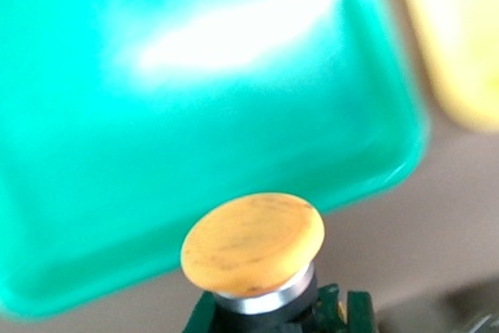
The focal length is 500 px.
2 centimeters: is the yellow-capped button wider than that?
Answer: Yes.
